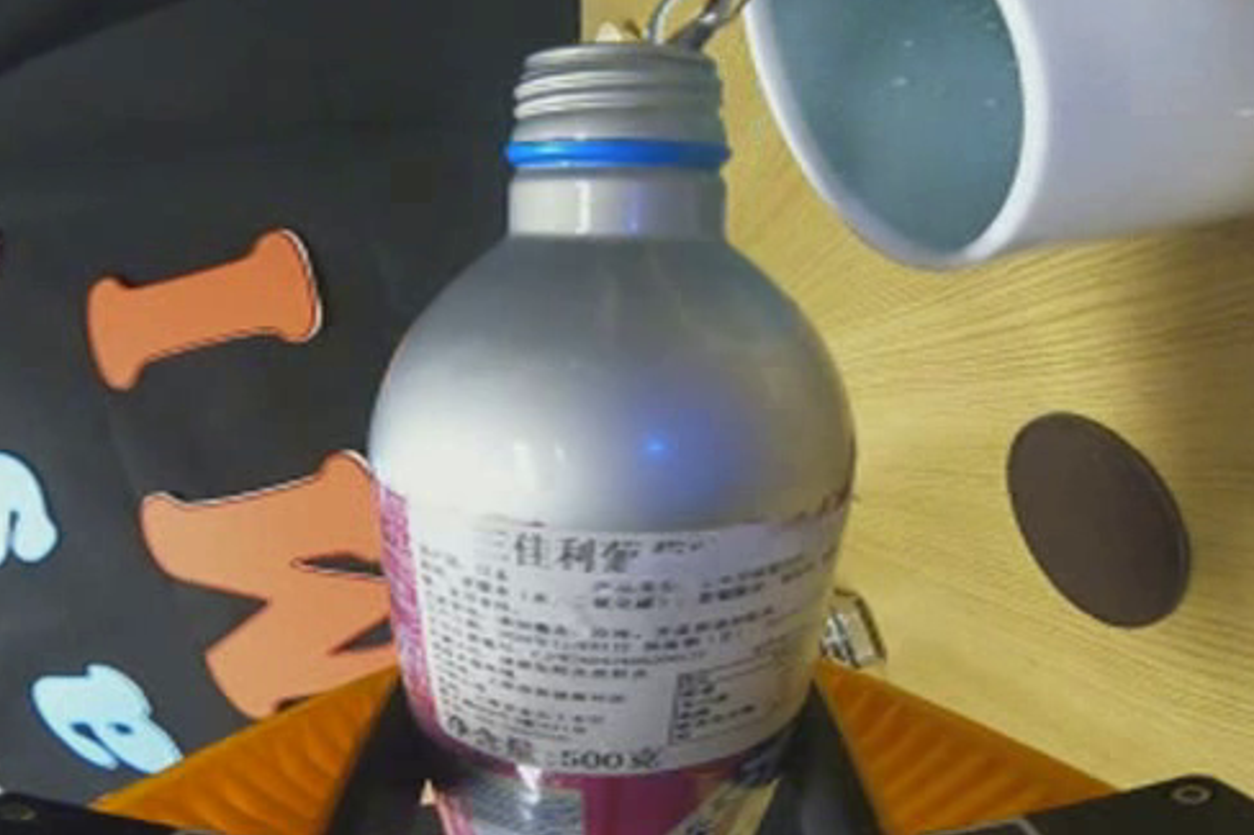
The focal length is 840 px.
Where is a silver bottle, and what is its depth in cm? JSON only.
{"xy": [607, 414], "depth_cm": 9.1}
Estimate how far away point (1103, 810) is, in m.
0.070
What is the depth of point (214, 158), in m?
0.930
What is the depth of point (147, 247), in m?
0.930
